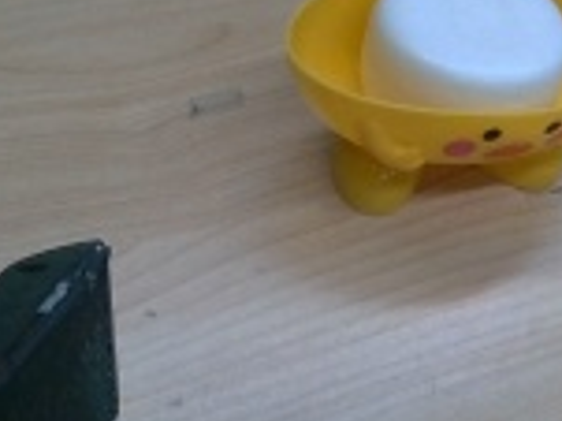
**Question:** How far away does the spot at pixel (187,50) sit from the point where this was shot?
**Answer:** 32.1 cm

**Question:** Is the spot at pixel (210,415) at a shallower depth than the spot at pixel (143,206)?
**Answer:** yes

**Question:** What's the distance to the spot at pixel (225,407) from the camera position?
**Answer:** 23.2 cm

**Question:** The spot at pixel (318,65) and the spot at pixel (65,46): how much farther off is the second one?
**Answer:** 5.4 cm

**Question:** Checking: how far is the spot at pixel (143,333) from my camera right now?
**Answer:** 24.4 cm

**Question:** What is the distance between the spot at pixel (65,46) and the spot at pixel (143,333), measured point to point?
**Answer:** 12.9 cm

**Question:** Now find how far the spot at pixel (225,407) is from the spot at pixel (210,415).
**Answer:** 0.5 cm

